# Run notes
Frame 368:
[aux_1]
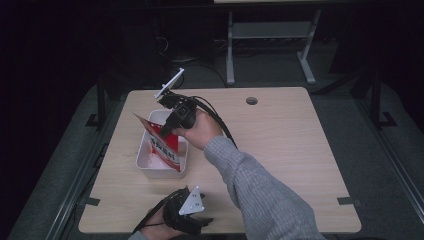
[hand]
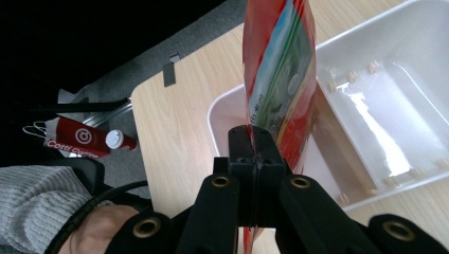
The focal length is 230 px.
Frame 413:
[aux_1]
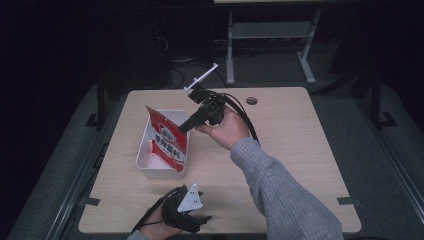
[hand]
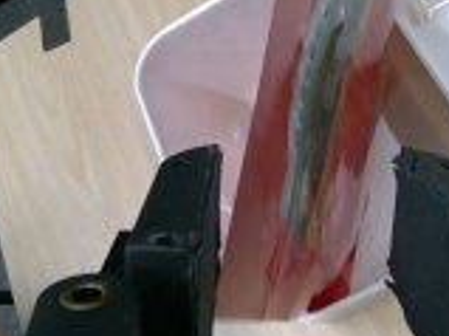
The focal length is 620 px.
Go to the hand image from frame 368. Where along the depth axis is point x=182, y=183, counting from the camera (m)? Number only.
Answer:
0.333
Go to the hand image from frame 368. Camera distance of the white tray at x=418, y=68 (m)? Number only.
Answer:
0.249
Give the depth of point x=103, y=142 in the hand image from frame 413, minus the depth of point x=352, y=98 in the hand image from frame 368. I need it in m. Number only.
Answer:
0.120
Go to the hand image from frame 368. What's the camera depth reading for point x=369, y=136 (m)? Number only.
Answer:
0.263
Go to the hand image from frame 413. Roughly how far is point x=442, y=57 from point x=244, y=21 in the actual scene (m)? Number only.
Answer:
0.112
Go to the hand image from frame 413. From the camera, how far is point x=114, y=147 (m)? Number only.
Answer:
0.393
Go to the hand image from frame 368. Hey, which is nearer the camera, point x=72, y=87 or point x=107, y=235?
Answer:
point x=107, y=235
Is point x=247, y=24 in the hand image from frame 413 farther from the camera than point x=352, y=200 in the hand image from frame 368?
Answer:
Yes.
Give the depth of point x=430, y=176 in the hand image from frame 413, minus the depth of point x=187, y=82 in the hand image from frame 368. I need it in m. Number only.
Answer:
-0.293
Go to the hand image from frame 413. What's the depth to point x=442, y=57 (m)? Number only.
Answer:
0.326
